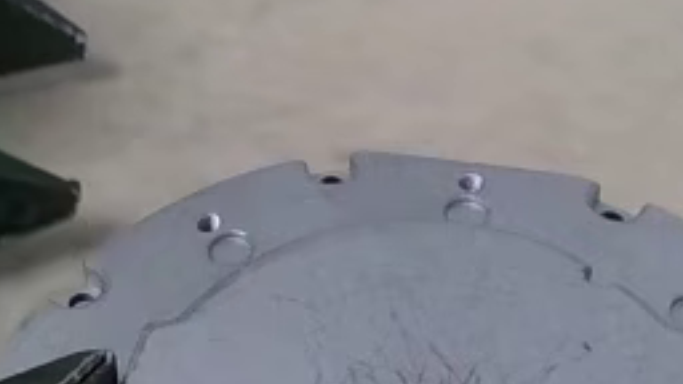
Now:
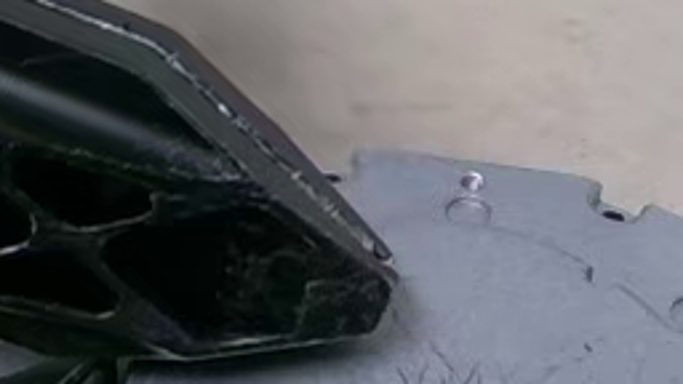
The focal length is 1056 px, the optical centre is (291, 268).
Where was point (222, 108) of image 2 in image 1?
moved
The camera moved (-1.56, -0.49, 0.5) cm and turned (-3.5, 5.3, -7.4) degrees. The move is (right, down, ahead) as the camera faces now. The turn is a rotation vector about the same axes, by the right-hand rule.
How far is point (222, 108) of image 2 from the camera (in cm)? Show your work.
Match in image 1: it moved, so can't triangulate
Depth ≈ 9.4 cm
